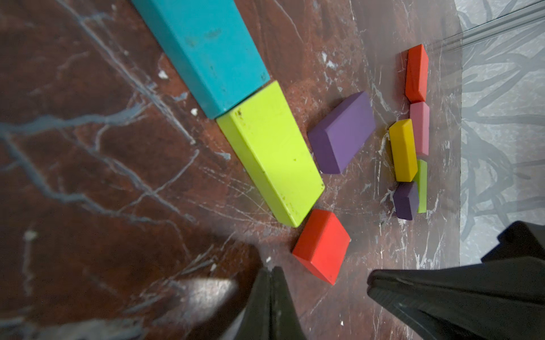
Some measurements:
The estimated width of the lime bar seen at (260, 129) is 0.032m.
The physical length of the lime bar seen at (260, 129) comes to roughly 0.059m.
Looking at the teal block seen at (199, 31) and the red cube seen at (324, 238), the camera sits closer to the teal block.
